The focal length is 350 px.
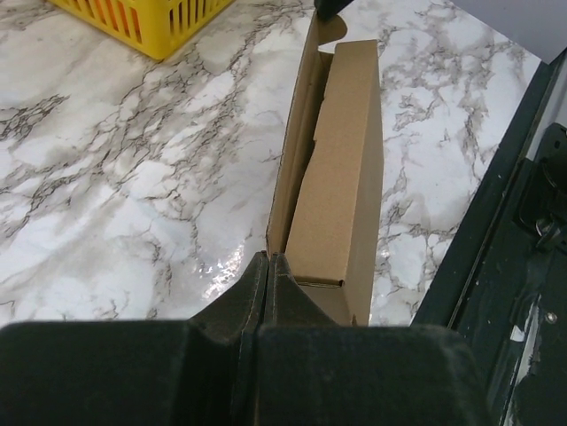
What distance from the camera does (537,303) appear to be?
335 millimetres

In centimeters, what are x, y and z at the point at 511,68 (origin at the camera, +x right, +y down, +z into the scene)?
(34.0, -22.3, 51.7)

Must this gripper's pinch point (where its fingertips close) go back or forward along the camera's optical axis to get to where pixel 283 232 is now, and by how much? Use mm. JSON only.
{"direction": "forward", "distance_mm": 18}

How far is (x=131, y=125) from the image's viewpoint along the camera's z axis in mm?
327

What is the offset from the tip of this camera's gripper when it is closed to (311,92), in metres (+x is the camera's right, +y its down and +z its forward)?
(0.023, -0.100, 0.076)

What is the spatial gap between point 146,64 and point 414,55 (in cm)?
34.9

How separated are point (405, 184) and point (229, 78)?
0.223m

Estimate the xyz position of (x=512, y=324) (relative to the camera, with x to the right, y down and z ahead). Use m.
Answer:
(0.212, 0.100, 0.320)

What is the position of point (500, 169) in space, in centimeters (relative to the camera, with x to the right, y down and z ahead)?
(25.8, -5.7, 41.4)

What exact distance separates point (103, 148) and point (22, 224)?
0.089 metres

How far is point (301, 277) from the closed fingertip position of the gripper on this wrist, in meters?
0.016

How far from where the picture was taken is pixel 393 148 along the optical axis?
38.8 centimetres

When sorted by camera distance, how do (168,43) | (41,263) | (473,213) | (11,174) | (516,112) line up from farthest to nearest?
(516,112), (473,213), (168,43), (11,174), (41,263)

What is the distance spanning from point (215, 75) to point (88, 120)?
13.8 centimetres

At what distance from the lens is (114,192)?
0.293 meters

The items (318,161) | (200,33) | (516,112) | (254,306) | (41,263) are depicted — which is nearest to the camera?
(254,306)

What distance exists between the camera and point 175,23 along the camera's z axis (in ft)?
1.119

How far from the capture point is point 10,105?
0.308 meters

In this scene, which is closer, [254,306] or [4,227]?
[254,306]

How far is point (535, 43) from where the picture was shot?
576mm

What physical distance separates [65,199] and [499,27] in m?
0.684

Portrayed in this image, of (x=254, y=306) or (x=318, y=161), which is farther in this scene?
(x=318, y=161)

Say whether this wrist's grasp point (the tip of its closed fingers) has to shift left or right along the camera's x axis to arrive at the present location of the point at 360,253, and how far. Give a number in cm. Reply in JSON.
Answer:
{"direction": "right", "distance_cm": 4.7}

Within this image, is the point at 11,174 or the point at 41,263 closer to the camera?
the point at 41,263

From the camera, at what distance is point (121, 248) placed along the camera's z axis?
27.4cm

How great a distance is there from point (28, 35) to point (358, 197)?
0.382 meters

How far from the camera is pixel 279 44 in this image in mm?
424
